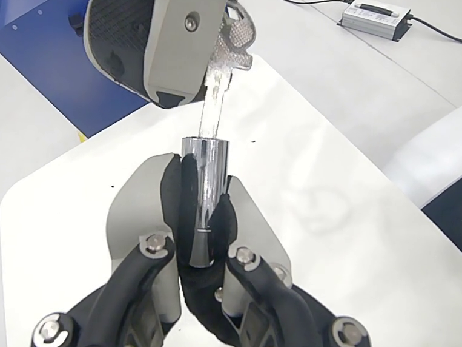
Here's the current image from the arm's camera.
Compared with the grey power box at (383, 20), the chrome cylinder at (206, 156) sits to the left in the photo.
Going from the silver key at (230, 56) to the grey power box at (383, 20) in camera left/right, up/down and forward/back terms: 31 inches right, 26 inches up and 44 inches forward.
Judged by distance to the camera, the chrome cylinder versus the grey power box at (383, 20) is closer.
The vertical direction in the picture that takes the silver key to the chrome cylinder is down.
